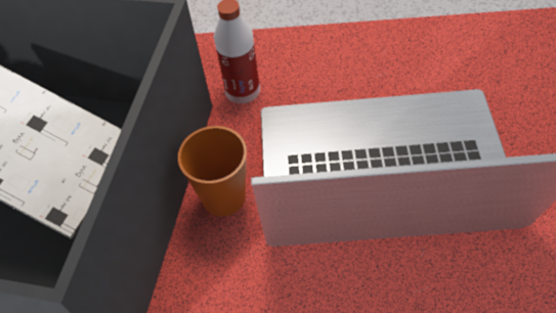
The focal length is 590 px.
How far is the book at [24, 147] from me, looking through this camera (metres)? 0.761
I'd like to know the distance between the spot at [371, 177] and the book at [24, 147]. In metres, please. 0.458
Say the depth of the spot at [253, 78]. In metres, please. 0.883
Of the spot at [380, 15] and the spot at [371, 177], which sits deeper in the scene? spot at [380, 15]
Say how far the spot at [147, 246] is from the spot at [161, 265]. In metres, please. 0.066
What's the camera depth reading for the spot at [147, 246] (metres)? 0.711
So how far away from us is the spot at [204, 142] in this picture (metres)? 0.772
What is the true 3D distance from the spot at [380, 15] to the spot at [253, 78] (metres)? 1.449
